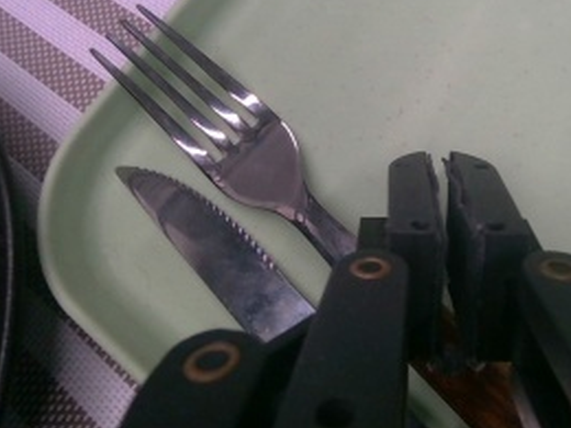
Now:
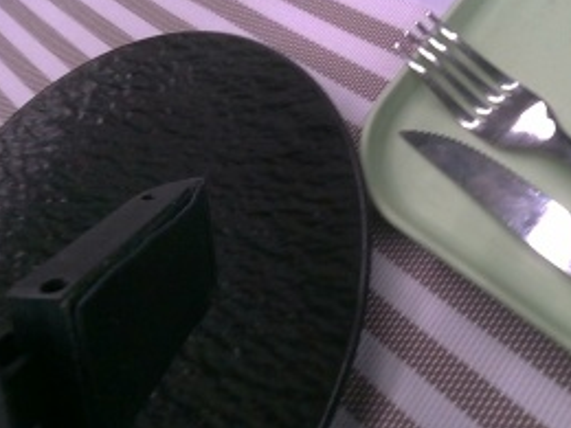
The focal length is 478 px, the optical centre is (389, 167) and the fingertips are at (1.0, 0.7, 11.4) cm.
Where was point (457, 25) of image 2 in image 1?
[201, 15]
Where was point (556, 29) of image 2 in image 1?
[324, 33]
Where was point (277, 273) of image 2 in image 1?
out of view
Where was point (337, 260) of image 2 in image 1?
out of view
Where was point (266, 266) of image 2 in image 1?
out of view
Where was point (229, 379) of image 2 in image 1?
out of view
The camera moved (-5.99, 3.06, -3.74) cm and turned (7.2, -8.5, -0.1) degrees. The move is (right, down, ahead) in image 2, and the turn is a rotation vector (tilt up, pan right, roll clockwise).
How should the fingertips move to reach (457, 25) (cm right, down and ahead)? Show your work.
In image 1: (201, 15)
Lens distortion: small
With the camera's turn undone = (201, 15) rotated by (-7.2, 8.5, 0.1) degrees = (283, 84)
Shift in x = 283 - 457 = -174 px
Pixels from centre = 283 - 389 = -106 px
Depth = (focal length * move right - pixels from centre * move ahead) / shift = (478 * (-5.99) - (-106) * (-3.74)) / (-174) = (-2863.22 - 396.44) / (-174) = -3259.66 / (-174) = 18.7 cm
Right of the camera = (x - centre x) * depth / focal length = (457 - 389) * 18.7 / 478 = 2.7 cm
Down from the camera = (y - centre y) * depth / focal length = (25 - 167) * 18.7 / 478 = -5.6 cm
From the fingertips = (right, down, depth) - fingertips = (2.7, -5.6, 18.7) - (1.0, 0.7, 11.4) = (1.7, -6.3, 7.3) cm
Would the fingertips close on that exact spot? no
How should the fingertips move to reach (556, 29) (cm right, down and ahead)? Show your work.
In image 1: (324, 33)
Lens distortion: small
With the camera's turn undone = (324, 33) rotated by (-7.2, 8.5, 0.1) degrees = (396, 97)
Shift in x = 396 - 556 = -160 px
Pixels from centre = 396 - 389 = 7 px
Depth = (focal length * move right - pixels from centre * move ahead) / shift = (478 * (-5.99) - 7 * (-3.74)) / (-160) = (-2863.22 - (-26.18)) / (-160) = -2837.04 / (-160) = 17.7 cm
Right of the camera = (x - centre x) * depth / focal length = (556 - 389) * 17.7 / 478 = 6.2 cm
Down from the camera = (y - centre y) * depth / focal length = (29 - 167) * 17.7 / 478 = -5.1 cm
From the fingertips = (right, down, depth) - fingertips = (6.2, -5.1, 17.7) - (1.0, 0.7, 11.4) = (5.2, -5.8, 6.3) cm
Would the fingertips close on that exact spot? no
